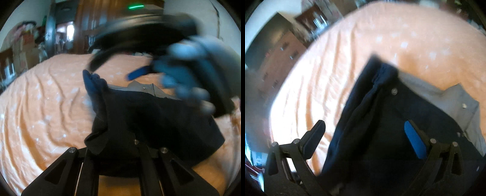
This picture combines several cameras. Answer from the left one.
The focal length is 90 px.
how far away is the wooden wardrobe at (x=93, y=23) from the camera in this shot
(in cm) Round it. The depth is 128 cm.
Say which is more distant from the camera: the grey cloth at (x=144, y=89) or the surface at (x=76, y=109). The grey cloth at (x=144, y=89), I'd say.
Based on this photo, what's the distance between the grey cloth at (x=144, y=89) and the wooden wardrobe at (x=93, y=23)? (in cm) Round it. Somewhere around 180 cm.
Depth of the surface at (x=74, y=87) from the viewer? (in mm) Close to 315 mm.
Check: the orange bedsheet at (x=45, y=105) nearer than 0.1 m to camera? Nope.
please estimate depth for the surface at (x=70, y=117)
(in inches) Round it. About 8 in.
